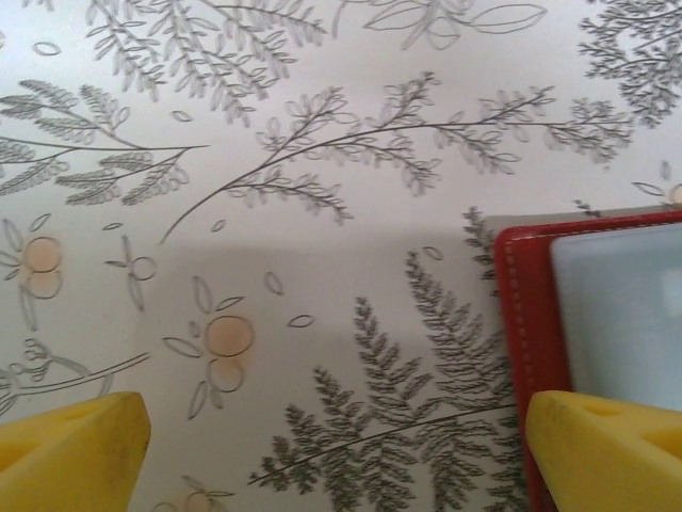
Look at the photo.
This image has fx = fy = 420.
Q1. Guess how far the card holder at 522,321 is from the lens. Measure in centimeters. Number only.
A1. 10.4

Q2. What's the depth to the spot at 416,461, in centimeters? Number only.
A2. 10.4

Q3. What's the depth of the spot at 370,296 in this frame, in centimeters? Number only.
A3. 10.9

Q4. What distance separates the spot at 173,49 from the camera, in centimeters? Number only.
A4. 12.0

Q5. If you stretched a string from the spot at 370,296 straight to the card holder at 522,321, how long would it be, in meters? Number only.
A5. 0.039

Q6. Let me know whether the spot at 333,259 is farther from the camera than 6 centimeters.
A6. Yes.

